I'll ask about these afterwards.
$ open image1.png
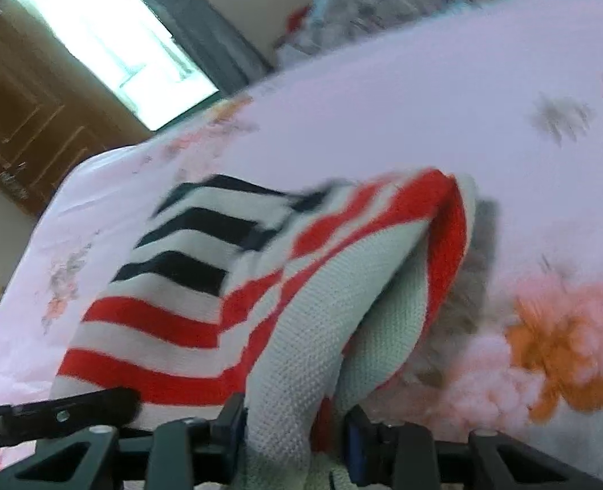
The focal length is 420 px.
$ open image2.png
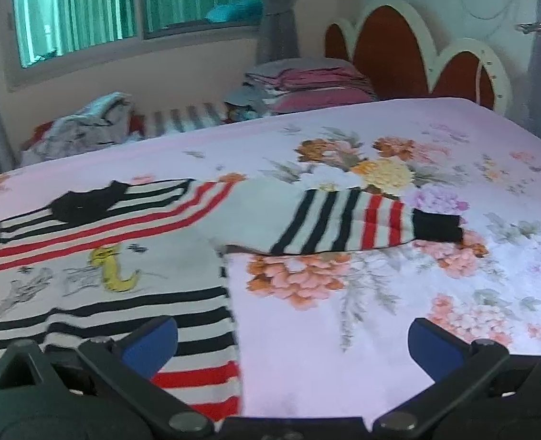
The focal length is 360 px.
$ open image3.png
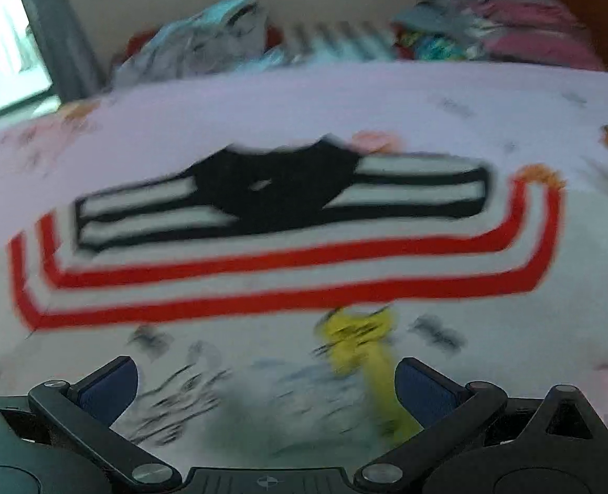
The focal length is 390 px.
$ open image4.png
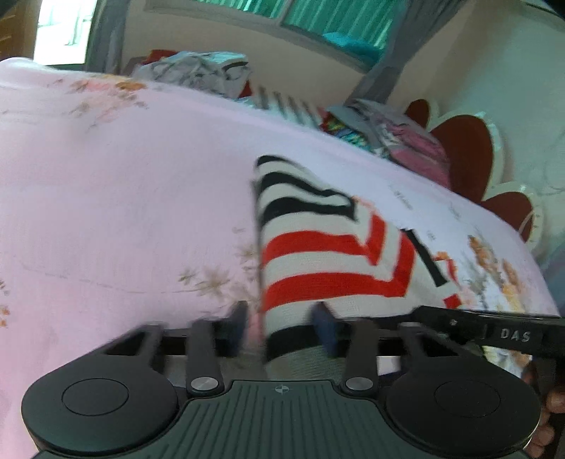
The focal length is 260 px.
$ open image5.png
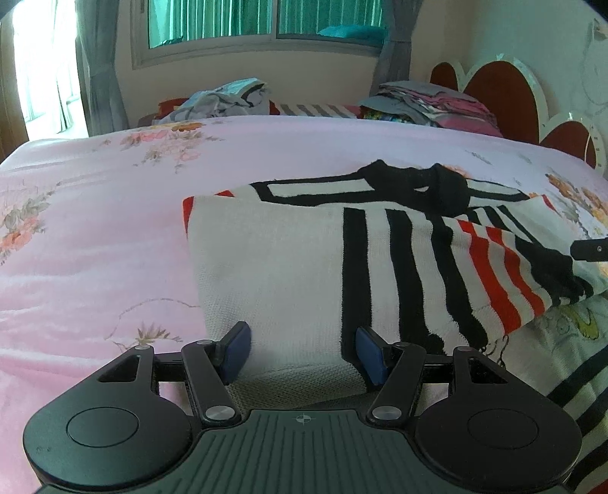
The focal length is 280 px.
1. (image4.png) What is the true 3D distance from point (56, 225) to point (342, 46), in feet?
Somewhere around 7.0 feet.
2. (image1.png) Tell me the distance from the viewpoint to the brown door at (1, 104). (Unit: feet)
5.8 feet from the camera.
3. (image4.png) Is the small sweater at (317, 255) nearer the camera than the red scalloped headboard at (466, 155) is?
yep
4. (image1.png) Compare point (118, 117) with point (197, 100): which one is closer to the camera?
Point (118, 117), by the look of it.
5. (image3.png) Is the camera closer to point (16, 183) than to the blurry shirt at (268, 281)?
nope
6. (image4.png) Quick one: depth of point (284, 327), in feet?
Close to 0.5 feet.
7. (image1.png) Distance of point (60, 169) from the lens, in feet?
Maybe 6.6 feet.
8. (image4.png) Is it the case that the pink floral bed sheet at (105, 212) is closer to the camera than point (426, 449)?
nope
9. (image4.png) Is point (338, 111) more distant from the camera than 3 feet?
yep
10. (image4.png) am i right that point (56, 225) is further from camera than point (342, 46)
nope
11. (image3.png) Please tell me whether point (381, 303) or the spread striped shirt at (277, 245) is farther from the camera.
It's the spread striped shirt at (277, 245).
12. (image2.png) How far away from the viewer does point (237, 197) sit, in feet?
1.9 feet from the camera.
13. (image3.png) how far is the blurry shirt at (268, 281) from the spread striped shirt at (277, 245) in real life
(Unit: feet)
~0.1 feet
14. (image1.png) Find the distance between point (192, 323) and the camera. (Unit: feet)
Roughly 0.7 feet.
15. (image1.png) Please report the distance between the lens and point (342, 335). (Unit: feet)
0.4 feet, roughly.
